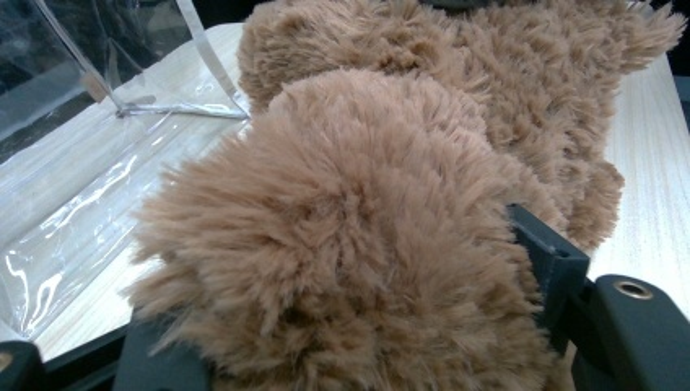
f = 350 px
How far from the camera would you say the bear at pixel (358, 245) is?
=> about 66mm
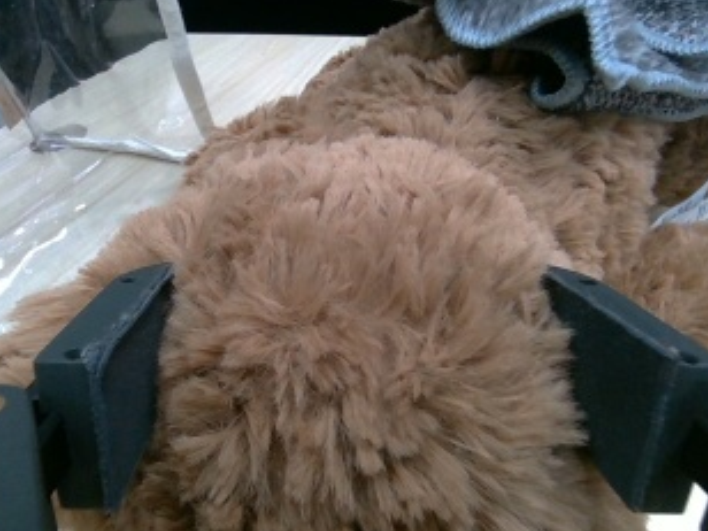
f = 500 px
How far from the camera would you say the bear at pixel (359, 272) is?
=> about 86mm
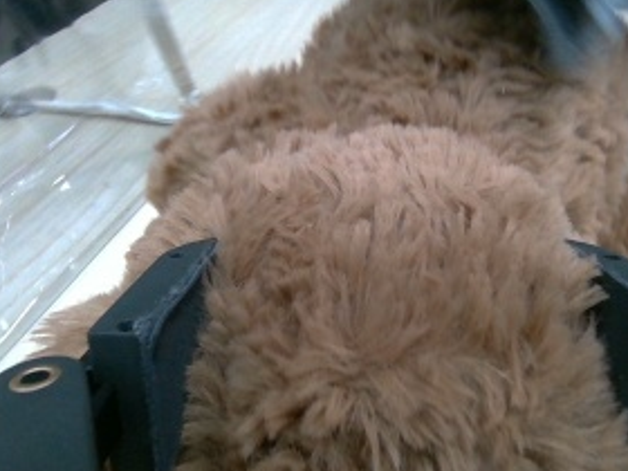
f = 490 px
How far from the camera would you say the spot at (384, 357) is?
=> about 77mm
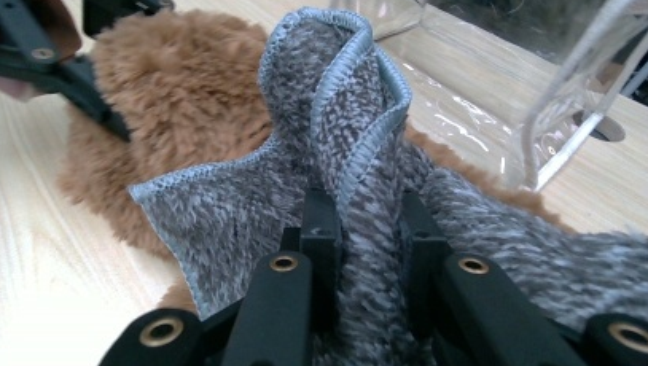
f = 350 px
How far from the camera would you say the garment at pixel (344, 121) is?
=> about 92mm
